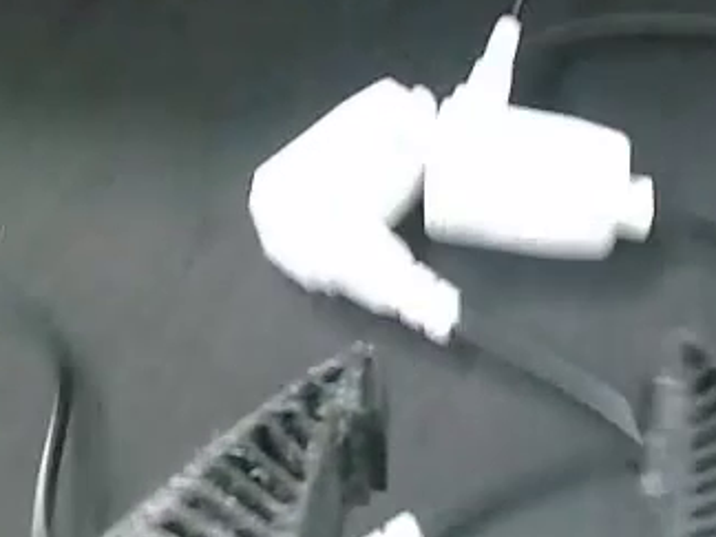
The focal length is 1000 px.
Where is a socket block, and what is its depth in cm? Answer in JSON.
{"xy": [529, 204], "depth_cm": 25.1}
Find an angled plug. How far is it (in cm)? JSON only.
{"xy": [332, 224], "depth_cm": 24.8}
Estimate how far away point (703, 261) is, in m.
0.256
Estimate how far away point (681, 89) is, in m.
0.287
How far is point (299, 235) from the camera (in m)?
0.252
